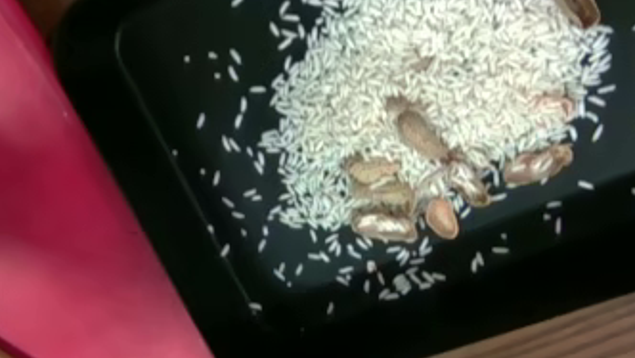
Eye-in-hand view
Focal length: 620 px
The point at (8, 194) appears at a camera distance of 293 millimetres.
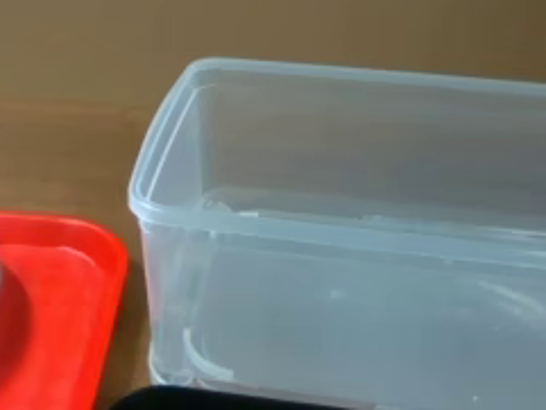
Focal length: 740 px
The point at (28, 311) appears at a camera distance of 388 millimetres.
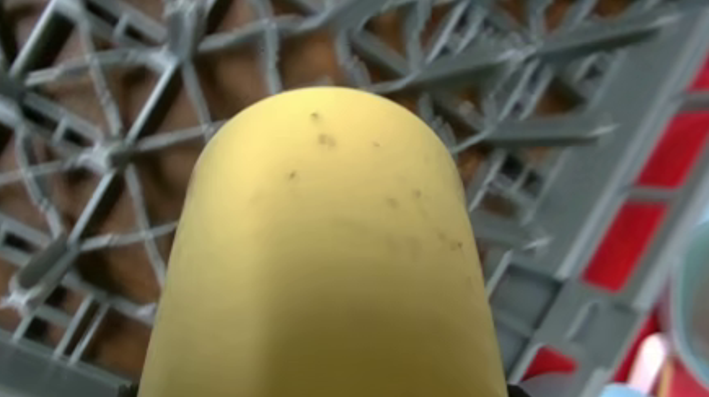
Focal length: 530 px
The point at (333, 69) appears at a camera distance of 273 millimetres.
